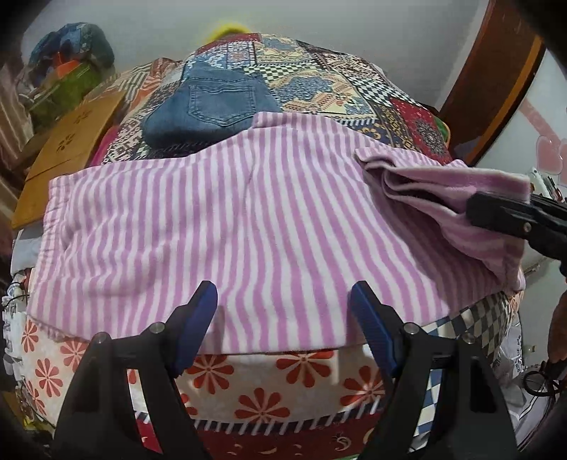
(1) How far from the camera would you say pixel (310, 227) is?
Solution: 18.0 centimetres
(2) I'm checking: pixel (178, 284) further than 9 centimetres from the camera? Write 1 for yes and 0 for no.
Solution: 1
(3) Which one is less deep in the scene, pixel (389, 132) or pixel (341, 298)?
Solution: Pixel (341, 298)
